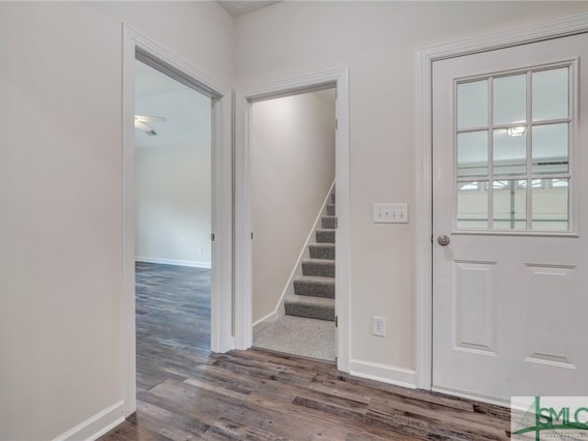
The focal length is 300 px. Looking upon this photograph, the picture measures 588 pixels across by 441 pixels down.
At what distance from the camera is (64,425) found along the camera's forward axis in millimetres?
1363

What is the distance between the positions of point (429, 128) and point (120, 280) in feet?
6.81

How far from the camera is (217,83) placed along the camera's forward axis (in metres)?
2.34

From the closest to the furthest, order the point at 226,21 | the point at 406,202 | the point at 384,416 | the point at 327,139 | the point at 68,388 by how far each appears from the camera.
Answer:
the point at 68,388
the point at 384,416
the point at 406,202
the point at 226,21
the point at 327,139

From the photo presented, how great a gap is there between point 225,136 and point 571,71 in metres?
2.24

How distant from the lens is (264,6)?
2416 millimetres

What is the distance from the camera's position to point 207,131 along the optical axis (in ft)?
19.6

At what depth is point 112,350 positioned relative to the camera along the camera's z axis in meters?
1.57

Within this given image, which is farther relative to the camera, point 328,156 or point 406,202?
point 328,156

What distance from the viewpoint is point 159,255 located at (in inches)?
281

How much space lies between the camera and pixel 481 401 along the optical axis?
72.7 inches

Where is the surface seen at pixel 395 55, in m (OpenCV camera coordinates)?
(0.68, -1.11, 2.03)

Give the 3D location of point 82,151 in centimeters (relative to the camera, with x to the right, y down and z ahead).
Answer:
(-104, -34, 143)

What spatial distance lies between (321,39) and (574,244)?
2077mm

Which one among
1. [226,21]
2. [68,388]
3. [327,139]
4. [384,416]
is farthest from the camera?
[327,139]

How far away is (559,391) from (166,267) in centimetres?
659

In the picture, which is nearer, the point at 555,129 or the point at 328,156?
the point at 555,129

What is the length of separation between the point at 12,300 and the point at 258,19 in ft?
8.28

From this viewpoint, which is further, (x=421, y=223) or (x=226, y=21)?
(x=226, y=21)

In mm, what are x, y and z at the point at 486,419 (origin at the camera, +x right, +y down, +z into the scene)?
(1057, 1100, 1679)

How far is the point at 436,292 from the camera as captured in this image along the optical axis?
6.41 ft

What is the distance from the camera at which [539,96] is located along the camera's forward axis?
1.77 m

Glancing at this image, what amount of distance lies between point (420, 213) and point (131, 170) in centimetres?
179
